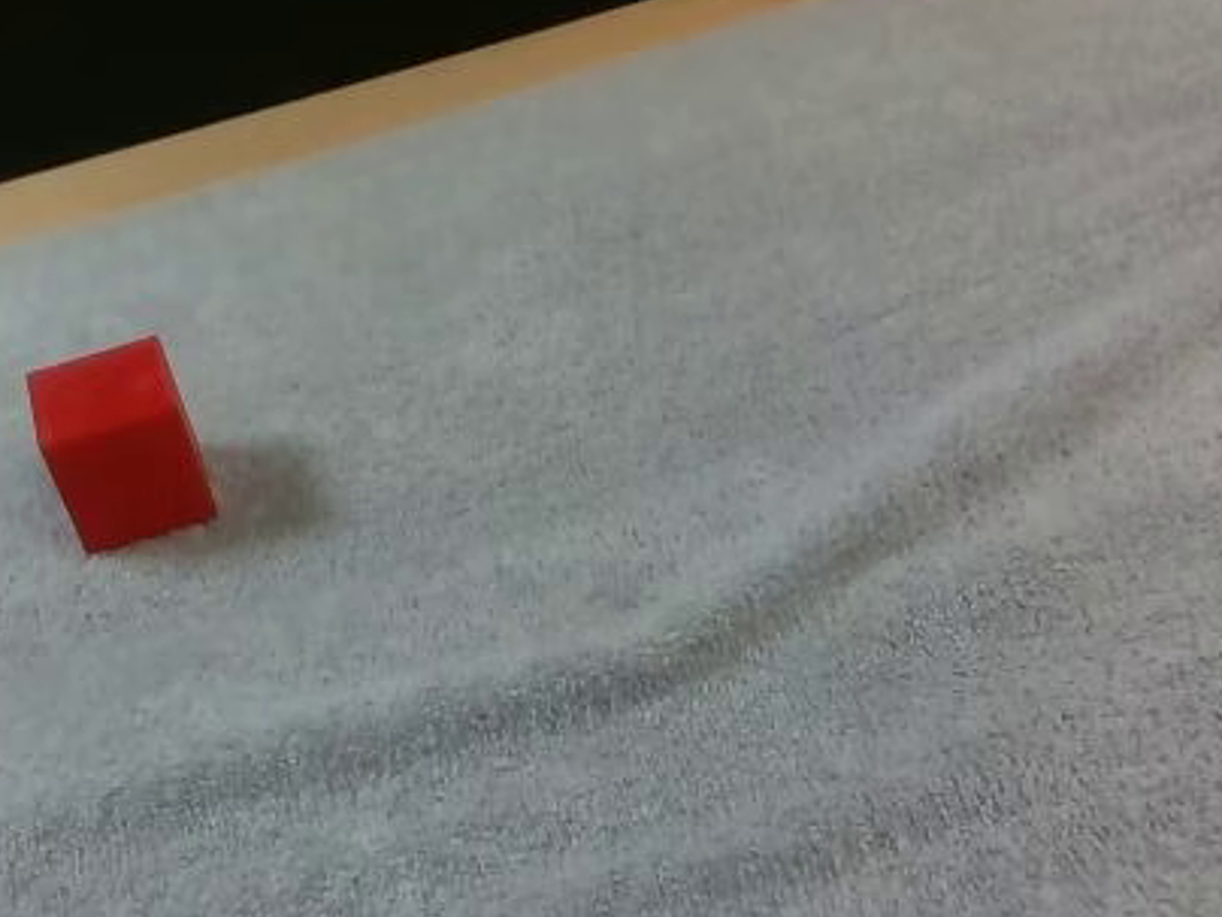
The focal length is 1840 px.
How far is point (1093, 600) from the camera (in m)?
0.448
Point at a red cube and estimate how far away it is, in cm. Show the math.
Position in the image: (113, 428)
Edge pixels: (90, 354), (146, 536)
Span in pixels = √((146 - 90)² + (536 - 354)²) = 190 px
Physical span ≈ 5.2 cm
Depth = focal length · physical span / span in pixels = 1840 · 5.2 / 190 = 50.4 cm
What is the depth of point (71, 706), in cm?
47.0
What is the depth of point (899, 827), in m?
0.404
